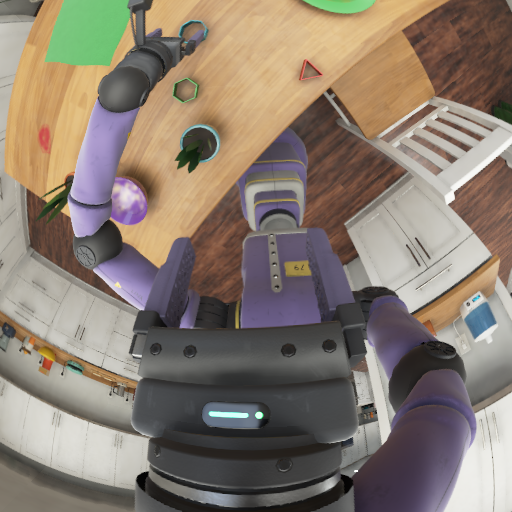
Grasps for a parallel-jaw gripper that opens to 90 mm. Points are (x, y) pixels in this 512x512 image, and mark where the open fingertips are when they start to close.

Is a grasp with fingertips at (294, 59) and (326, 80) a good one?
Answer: Yes

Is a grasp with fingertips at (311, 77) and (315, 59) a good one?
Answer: Yes

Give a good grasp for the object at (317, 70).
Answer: [[303, 89], [309, 52]]

